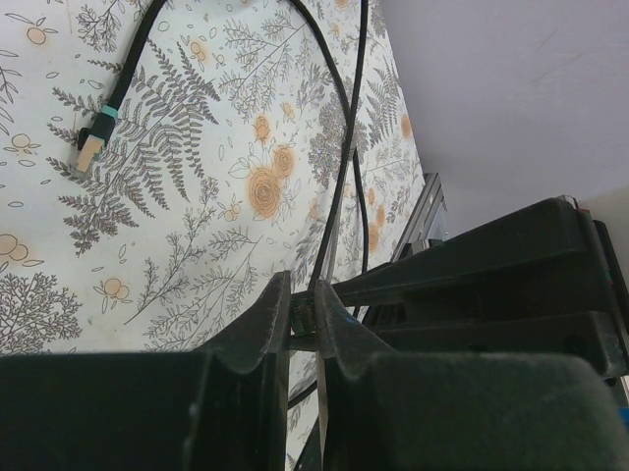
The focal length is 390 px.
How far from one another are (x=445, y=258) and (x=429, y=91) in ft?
1.78

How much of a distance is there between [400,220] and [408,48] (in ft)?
0.87

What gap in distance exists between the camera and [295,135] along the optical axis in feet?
1.24

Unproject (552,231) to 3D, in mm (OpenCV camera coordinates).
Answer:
(90, -3, 139)

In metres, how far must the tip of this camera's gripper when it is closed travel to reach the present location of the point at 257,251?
0.19

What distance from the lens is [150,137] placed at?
250 mm

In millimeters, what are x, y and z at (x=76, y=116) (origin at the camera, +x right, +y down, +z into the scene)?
(-128, -68, 212)

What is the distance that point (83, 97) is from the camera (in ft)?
0.70

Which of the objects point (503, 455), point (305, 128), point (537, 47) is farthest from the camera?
point (537, 47)

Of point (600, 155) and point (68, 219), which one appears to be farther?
point (600, 155)

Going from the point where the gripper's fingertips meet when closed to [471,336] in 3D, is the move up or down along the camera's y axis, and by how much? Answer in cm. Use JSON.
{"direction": "down", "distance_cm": 2.0}

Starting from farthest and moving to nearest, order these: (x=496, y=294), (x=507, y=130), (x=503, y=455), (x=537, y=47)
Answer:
(x=507, y=130)
(x=537, y=47)
(x=496, y=294)
(x=503, y=455)

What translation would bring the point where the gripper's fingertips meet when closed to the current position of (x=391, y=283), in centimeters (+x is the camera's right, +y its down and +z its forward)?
(3.8, 0.1, 1.5)

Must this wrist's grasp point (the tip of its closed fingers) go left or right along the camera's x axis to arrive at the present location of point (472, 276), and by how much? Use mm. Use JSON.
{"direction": "right", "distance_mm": 68}

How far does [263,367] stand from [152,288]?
0.684 ft

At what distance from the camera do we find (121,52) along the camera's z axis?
0.762ft

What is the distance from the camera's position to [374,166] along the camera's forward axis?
1.720 feet

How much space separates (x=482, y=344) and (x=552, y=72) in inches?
21.79

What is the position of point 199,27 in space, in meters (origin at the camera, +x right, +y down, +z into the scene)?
(-0.079, -0.155, 0.280)

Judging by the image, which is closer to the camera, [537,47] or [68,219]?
[68,219]

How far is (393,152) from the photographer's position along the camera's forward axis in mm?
576

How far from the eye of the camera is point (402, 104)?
1.985ft

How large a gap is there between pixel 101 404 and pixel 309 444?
41.9 centimetres

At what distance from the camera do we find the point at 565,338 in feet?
0.43

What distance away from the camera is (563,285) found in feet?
0.46

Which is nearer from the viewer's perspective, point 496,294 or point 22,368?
point 22,368

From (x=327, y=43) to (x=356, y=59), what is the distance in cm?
6.6
